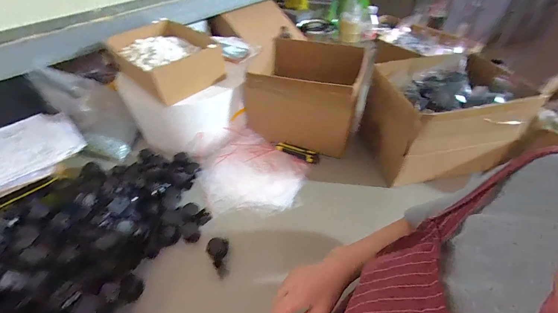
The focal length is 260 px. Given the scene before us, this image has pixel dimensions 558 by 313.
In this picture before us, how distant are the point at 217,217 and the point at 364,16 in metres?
1.028

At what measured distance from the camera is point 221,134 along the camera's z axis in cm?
78.6

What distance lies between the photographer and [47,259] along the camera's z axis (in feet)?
1.521

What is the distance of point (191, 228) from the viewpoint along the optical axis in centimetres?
62.8

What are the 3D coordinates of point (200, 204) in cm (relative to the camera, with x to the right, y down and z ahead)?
(-20.4, 12.6, 66.6)

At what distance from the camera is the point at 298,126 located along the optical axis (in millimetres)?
759

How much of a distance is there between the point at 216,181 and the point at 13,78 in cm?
65.1

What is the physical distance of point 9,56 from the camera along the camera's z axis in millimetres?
708

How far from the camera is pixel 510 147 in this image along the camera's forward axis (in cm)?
65.9

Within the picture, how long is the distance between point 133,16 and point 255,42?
51.5 centimetres

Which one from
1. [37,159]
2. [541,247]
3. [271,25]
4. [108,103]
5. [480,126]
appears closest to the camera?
[541,247]

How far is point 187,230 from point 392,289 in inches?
19.56

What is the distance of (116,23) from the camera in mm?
878

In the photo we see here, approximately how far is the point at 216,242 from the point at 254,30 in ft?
3.102

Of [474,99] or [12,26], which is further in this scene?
[12,26]

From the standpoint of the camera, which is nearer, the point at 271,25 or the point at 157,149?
the point at 157,149

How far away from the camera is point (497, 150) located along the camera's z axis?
2.175 feet

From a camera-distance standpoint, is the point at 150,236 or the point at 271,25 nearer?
the point at 150,236

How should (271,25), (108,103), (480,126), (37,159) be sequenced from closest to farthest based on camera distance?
(480,126), (37,159), (108,103), (271,25)

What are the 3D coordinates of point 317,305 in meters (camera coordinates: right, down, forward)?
(0.057, 0.220, 0.376)

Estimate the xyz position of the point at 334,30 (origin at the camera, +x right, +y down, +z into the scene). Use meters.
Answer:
(0.280, -0.638, 1.290)

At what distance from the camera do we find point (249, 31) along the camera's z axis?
3.812 ft

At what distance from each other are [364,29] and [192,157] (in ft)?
3.174
